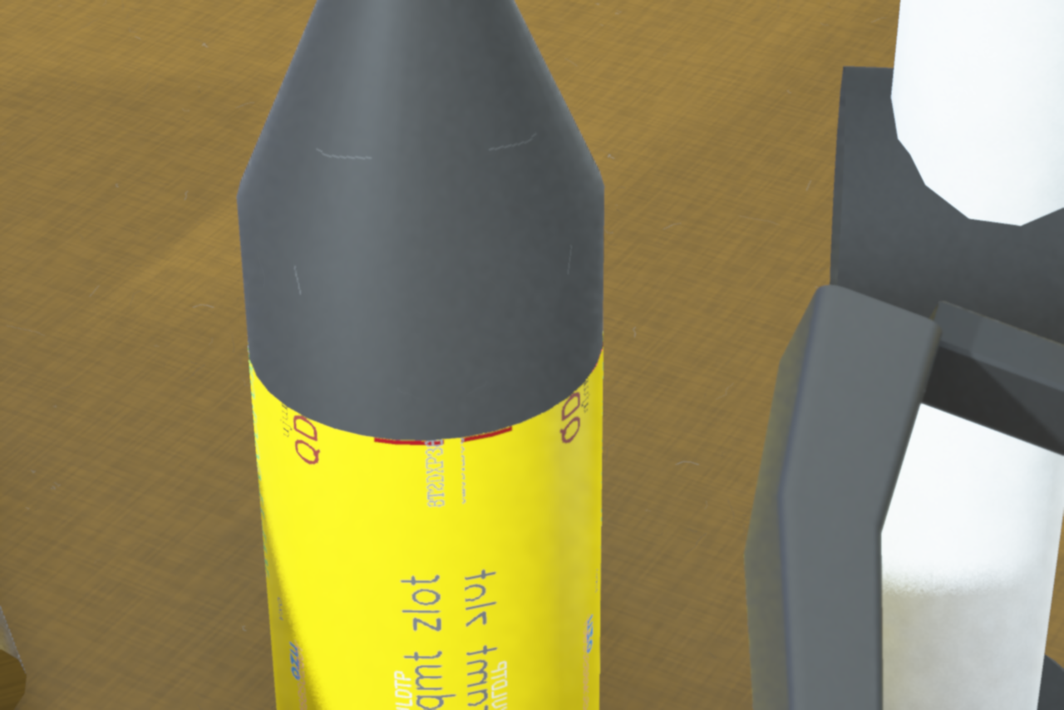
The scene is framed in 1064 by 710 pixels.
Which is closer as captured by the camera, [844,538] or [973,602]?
[844,538]

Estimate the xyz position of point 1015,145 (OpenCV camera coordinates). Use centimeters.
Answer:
(9.4, -4.1, 51.5)

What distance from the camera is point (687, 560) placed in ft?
2.440

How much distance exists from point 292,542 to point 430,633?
3.6cm

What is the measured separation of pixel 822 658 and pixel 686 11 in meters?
0.757

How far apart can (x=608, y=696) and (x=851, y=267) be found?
0.197 m

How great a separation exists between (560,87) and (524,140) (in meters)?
0.458

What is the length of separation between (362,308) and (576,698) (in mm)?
125

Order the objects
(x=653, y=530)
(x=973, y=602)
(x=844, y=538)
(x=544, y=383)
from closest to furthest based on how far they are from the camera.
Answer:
(x=844, y=538)
(x=544, y=383)
(x=973, y=602)
(x=653, y=530)

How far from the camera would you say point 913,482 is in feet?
1.900

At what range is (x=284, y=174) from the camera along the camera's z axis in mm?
524

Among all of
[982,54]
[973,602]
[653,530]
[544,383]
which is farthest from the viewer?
[653,530]

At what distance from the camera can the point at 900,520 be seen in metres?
0.587

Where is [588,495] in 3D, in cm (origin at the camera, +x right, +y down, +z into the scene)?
(1.2, 3.0, 57.2)

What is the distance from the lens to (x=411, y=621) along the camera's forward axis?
1.847 feet

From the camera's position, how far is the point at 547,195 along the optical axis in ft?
1.720

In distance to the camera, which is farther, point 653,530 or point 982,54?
point 653,530

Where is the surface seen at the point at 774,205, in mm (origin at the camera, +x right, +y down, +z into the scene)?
(83, -51, 904)

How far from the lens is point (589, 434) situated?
0.564m

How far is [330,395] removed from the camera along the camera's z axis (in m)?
0.535

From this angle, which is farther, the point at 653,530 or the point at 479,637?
the point at 653,530

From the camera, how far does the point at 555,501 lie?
1.837ft

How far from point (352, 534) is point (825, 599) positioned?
0.273m
